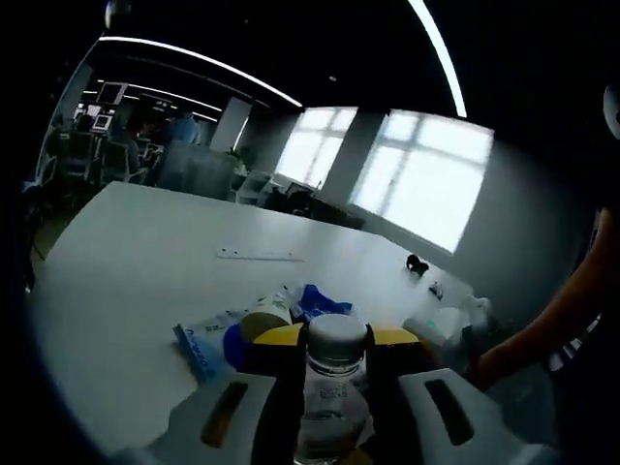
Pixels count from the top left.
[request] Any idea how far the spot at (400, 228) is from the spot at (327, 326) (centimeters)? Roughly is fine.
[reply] Close to 268 centimeters.
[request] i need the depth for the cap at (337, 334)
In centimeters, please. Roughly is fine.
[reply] Its depth is about 10 centimeters.
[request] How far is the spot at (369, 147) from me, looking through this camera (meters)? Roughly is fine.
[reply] Somewhere near 2.93 meters.
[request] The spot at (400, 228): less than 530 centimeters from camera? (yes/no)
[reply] Yes
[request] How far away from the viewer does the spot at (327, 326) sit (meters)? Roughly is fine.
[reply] Looks like 0.11 meters.
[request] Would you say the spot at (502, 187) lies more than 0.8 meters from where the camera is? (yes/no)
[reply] Yes
